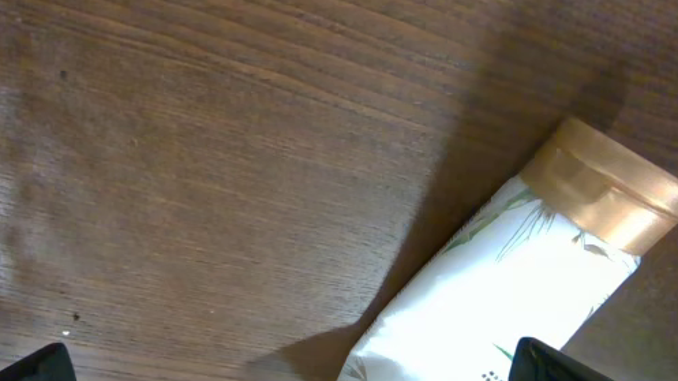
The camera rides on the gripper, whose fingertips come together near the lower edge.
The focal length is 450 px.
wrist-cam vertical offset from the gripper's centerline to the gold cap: 15 mm up
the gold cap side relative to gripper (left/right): right
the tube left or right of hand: right
